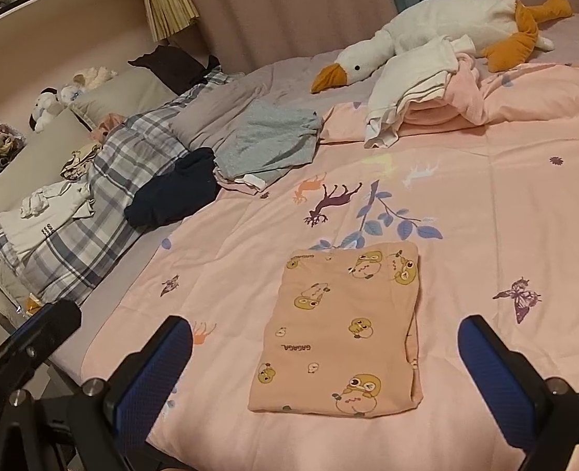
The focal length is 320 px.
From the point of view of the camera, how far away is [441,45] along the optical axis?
1.811ft

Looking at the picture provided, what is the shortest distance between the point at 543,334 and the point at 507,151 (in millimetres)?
354

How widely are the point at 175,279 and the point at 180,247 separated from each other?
0.111m

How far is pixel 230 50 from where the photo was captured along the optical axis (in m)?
1.539

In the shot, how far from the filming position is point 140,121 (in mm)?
1078

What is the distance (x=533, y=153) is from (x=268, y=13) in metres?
1.431

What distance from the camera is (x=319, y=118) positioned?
769mm

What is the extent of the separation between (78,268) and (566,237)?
1033mm

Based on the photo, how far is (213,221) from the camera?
2.410 feet

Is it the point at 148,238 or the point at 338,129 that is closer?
the point at 338,129

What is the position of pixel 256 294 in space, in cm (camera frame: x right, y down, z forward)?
(-5.2, 9.1, 48.8)

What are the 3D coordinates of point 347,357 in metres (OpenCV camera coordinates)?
(0.058, 0.128, 0.316)

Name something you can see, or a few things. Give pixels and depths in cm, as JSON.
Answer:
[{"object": "plaid pillow", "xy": [103, 199], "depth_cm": 82.8}]

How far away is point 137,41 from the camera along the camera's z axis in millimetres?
1399

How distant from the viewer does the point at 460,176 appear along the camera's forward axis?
0.477m

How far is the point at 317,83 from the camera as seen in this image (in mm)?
953

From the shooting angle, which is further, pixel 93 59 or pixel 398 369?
pixel 93 59

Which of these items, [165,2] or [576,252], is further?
[165,2]
